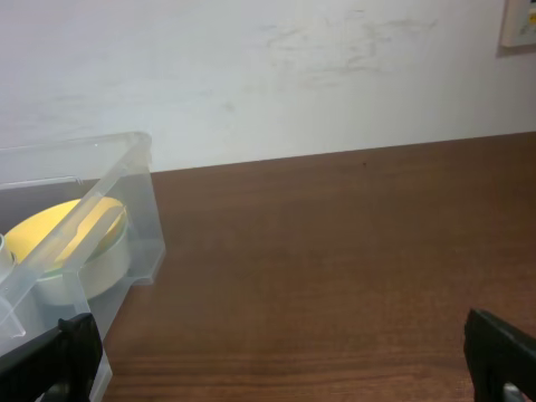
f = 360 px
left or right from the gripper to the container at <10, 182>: left
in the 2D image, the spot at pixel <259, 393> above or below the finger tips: below
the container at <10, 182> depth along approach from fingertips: 12 inches
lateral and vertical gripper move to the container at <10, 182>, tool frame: left 12 inches and down 3 inches
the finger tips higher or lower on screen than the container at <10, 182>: lower
